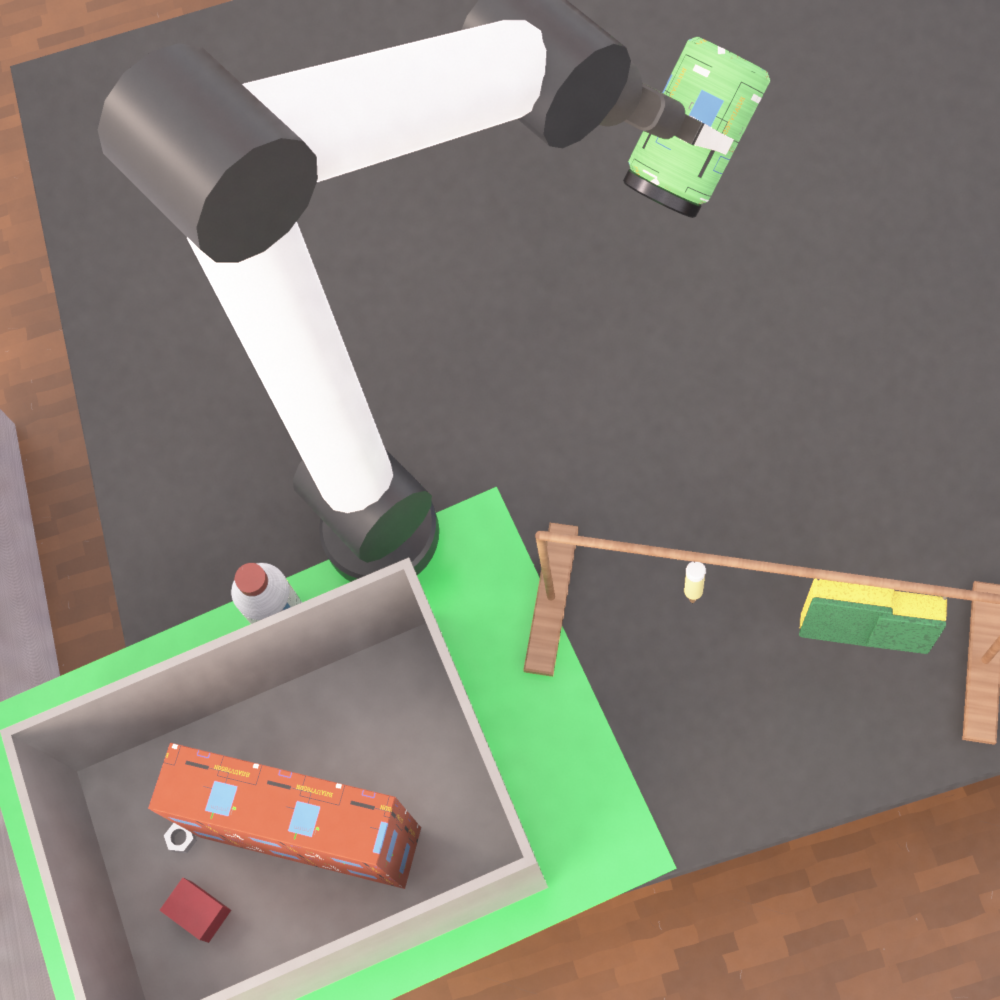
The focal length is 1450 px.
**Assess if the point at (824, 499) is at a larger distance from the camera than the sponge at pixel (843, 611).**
yes

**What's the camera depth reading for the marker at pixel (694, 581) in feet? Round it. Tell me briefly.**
Roughly 4 ft from the viewpoint.

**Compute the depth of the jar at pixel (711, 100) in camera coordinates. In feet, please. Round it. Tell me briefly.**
4 ft, roughly.

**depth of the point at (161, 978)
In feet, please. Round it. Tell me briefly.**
Around 5 ft.

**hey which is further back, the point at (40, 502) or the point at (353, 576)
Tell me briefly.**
The point at (40, 502) is the farther one.

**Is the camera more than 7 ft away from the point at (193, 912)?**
no

